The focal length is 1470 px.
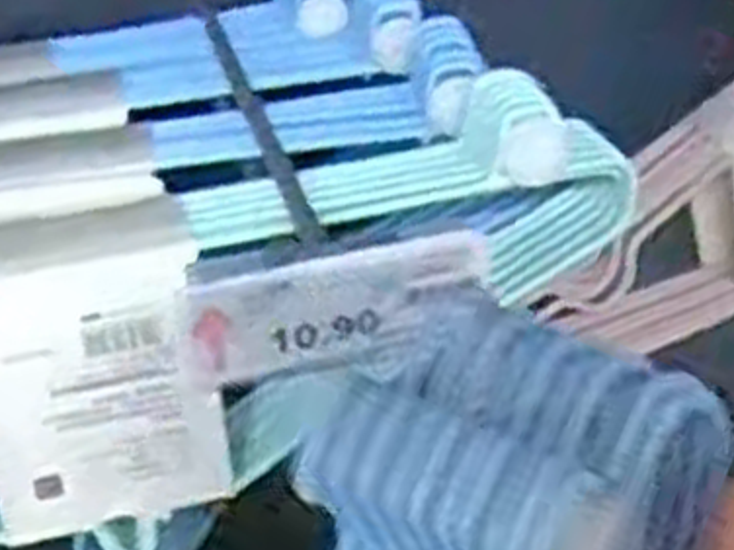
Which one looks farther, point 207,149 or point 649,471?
point 207,149

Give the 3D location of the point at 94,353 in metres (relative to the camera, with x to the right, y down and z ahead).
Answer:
(-0.092, 0.027, 0.501)

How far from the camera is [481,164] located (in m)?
0.522

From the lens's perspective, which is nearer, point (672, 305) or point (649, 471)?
point (649, 471)

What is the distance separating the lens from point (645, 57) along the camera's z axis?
0.808 metres

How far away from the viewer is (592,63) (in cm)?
80.5

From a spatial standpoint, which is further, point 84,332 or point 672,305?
point 672,305

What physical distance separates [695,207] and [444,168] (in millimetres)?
264

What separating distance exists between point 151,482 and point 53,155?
5.34 inches

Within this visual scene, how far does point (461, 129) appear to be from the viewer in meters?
0.550

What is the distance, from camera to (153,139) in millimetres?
576

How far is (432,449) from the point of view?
10.45 inches

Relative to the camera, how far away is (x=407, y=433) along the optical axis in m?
0.267

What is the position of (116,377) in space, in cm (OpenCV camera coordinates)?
(-8.6, 3.5, 50.9)

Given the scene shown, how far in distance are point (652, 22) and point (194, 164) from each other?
339 mm

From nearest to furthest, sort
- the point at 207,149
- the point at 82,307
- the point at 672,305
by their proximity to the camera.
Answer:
the point at 82,307, the point at 207,149, the point at 672,305

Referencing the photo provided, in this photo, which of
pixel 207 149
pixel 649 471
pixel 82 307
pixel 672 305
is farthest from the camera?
pixel 672 305

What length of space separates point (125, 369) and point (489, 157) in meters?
0.146

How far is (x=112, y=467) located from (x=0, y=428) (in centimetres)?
4.3

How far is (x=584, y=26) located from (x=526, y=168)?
1.031 feet

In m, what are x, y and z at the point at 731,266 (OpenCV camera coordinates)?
(0.186, -0.005, 0.751)

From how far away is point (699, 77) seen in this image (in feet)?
2.658

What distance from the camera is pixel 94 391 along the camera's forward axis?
0.509 m
